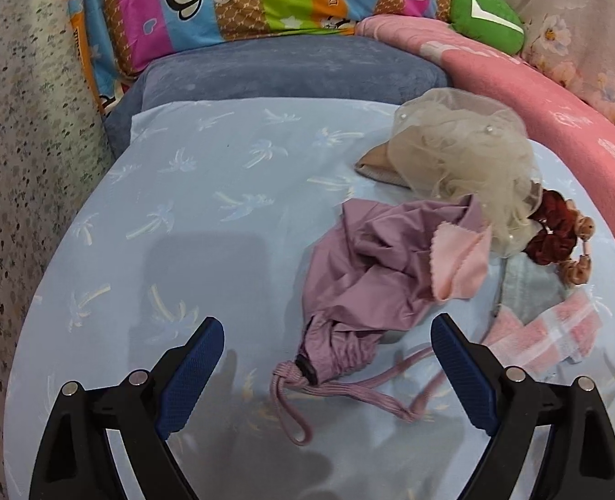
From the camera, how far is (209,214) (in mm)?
217

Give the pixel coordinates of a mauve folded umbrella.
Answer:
[358,279]

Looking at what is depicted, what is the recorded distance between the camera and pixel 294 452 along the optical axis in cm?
11.7

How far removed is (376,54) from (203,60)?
426 mm

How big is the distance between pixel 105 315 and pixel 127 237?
71mm

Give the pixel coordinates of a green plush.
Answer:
(486, 19)

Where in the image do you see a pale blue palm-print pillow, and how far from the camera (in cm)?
(176,216), 21.7 cm

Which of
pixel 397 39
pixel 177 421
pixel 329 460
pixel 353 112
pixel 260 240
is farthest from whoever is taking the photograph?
pixel 397 39

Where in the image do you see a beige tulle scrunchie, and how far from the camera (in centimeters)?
(459, 156), 15.0 centimeters

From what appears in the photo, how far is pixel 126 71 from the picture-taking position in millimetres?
523

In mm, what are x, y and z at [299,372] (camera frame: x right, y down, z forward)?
(-4, 58, 125)

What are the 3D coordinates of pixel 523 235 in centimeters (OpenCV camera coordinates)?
(16.8, -1.0, 17.2)

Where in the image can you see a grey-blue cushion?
(276,74)

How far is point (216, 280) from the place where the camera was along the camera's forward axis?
18.0 centimetres

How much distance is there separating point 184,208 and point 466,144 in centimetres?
21.9

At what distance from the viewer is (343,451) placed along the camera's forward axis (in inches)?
4.61

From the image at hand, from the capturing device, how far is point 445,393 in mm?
132

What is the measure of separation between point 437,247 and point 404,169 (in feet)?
0.29

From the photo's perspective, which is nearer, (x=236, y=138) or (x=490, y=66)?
(x=236, y=138)

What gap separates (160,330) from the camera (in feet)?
0.52

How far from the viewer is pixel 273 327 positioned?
161mm

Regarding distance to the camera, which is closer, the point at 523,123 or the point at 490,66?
the point at 523,123

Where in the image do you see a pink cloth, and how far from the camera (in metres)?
(459,257), 0.137 metres
